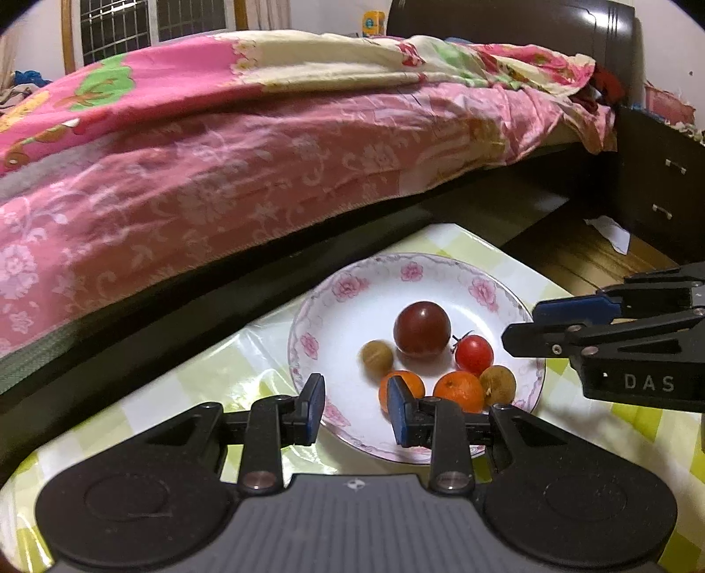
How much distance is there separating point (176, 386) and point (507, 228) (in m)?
0.55

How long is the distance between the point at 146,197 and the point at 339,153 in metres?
0.16

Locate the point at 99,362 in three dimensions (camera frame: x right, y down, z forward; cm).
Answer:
(-19.8, 4.4, 19.5)

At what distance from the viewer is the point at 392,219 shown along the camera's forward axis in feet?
1.07

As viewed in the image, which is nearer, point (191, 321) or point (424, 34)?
point (191, 321)

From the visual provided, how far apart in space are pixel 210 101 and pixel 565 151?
2.491 feet

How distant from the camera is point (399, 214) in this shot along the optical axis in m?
0.33

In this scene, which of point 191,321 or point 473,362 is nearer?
point 473,362

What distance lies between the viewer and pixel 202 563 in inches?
1.41

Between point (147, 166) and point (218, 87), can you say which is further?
point (218, 87)

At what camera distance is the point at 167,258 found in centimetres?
21.2

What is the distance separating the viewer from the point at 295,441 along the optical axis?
0.340 feet

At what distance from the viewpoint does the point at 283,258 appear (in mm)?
267

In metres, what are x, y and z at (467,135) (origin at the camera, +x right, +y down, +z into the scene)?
(0.136, -0.206, 0.340)

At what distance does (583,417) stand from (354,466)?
17.8 centimetres

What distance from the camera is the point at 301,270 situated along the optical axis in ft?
0.94

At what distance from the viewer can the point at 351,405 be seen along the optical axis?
213 millimetres
